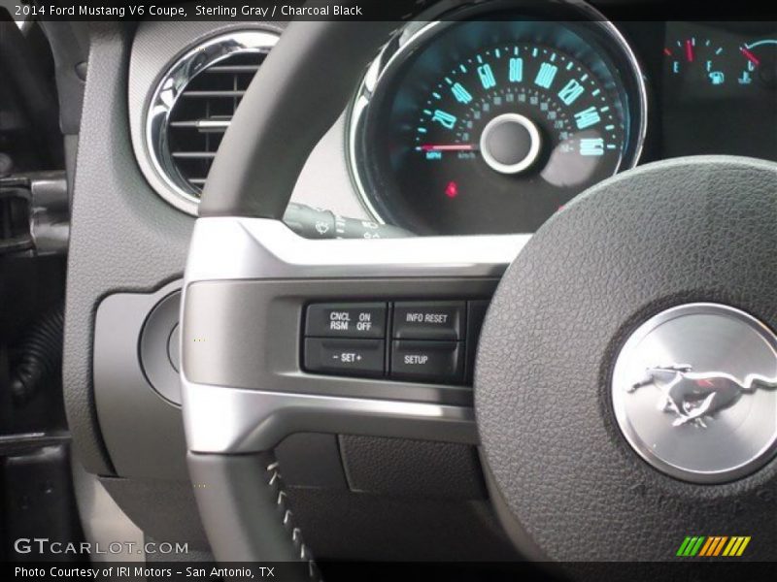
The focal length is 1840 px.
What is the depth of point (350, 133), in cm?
86.6
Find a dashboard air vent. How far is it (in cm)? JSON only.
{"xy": [200, 109], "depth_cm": 86.1}
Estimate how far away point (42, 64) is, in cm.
90.9
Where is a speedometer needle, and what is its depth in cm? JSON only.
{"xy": [449, 147], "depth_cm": 91.4}
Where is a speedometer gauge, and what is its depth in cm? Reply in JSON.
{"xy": [495, 121], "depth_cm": 90.6}
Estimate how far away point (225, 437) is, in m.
0.64
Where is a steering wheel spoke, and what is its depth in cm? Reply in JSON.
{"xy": [272, 332], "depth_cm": 64.5}
